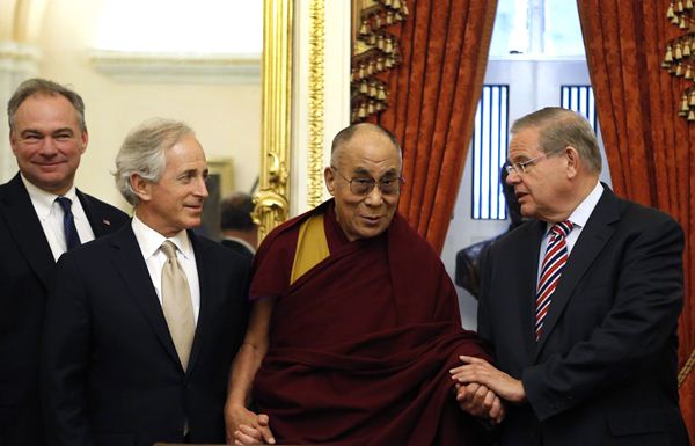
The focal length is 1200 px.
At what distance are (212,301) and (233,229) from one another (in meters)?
1.88

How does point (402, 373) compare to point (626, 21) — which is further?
point (626, 21)

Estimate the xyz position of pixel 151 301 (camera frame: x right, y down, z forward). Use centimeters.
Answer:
(-66, 27, 404)

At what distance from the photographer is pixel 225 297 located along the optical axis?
4223mm

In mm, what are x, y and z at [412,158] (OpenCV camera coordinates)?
(339, -336, 6223)

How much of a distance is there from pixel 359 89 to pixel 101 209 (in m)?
1.94

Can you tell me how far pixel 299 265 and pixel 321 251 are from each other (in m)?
0.09

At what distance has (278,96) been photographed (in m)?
6.10

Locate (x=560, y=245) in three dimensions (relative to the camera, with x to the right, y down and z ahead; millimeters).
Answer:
(738, 76, 4164)

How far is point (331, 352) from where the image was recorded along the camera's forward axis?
13.4 ft

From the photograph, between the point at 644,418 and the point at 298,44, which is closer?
the point at 644,418

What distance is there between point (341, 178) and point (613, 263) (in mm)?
996

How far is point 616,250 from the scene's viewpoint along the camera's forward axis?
398cm

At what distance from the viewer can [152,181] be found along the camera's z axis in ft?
13.6

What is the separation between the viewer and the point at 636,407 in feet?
12.9

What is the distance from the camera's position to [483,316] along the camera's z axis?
4.37 meters

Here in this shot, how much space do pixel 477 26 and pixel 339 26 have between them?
0.73m

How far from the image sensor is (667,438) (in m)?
3.91

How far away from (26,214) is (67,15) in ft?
7.04

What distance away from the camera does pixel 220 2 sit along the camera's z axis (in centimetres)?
620

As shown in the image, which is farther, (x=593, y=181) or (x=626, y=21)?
(x=626, y=21)
